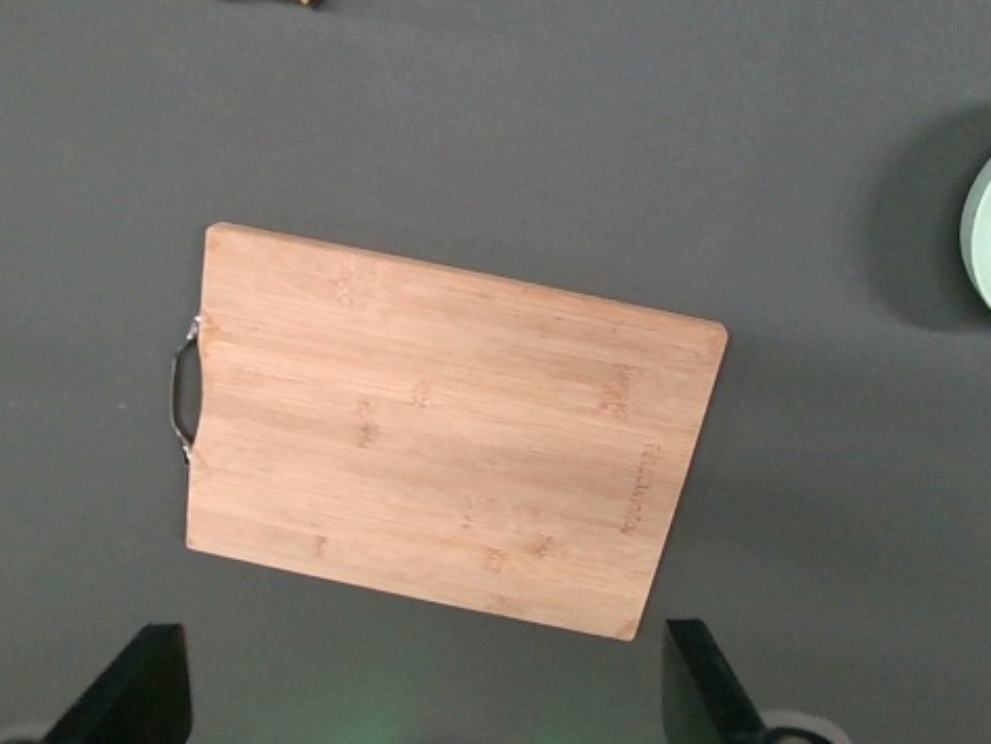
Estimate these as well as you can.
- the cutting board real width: 0.324 metres.
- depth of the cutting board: 0.536 metres.
